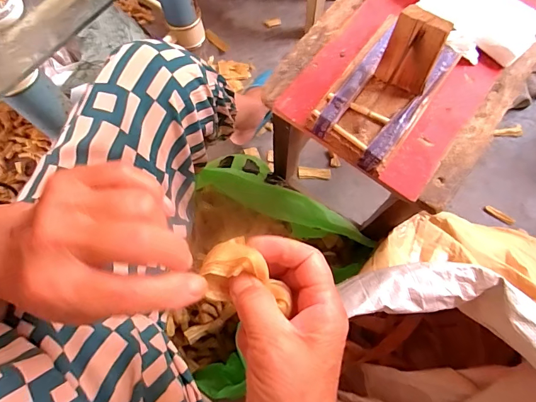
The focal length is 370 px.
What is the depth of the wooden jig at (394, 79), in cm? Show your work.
Edge pixels: (442, 18), (340, 155)
Physical size ≈ 15.7 cm
Size in pixels = √((442 − 340)² + (155 − 18)²) = 171 px
Distance from the camera = focal length × physical size ÷ size in pixels = 370 × 15.7 ÷ 171 = 34.0 cm
